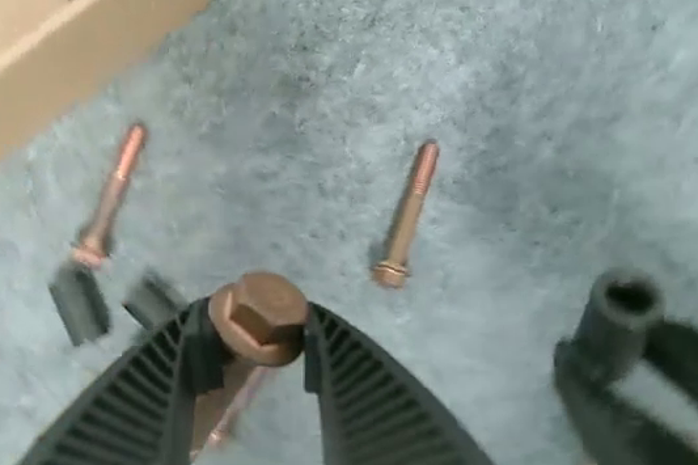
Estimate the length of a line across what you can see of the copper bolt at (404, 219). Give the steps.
Real size ≈ 6.7 cm
Opposite edges: (385, 286), (427, 141)
Size in pixels = √((427 − 385)² + (286 − 141)²) = 151 px
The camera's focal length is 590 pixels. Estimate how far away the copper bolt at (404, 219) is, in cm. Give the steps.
Depth = focal length × real size / size in pixels = 590 × 6.7 / 151 = 26.2 cm
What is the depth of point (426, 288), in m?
0.27
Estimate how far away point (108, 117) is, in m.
0.25
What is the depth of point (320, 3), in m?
0.26
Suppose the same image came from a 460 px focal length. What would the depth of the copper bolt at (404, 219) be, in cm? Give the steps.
Depth = focal length × real size / size in pixels = 460 × 6.7 / 151 = 20.4 cm
